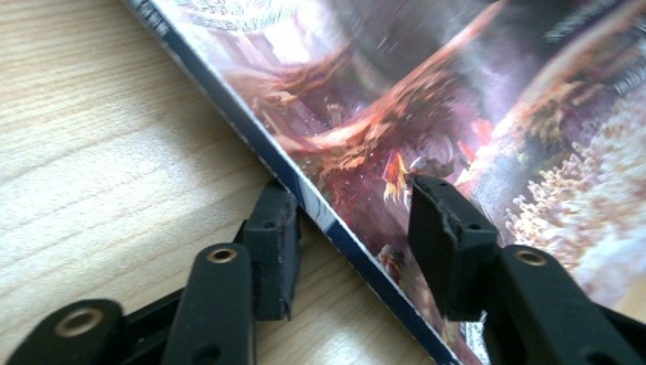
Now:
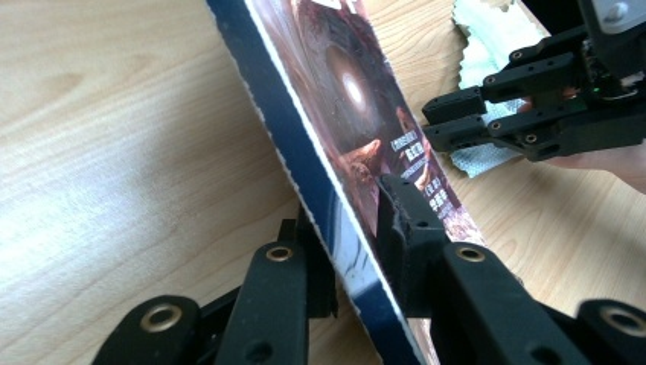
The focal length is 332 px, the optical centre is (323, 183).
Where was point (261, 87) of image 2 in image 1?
moved
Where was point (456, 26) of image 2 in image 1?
out of view
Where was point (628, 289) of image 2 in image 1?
out of view
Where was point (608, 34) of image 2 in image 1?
out of view
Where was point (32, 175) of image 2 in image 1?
out of view
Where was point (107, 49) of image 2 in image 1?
out of view
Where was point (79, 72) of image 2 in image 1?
out of view
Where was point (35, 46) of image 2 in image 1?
out of view
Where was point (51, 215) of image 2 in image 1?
out of view
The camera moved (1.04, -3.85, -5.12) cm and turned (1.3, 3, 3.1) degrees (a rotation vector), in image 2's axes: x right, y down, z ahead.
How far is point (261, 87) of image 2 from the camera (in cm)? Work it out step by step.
Same point in image 1: it moved, so can't triangulate
Depth ≈ 6.3 cm
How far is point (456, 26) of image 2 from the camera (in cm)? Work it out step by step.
Same point in image 1: out of view, so can't triangulate
Depth ≈ 32.0 cm
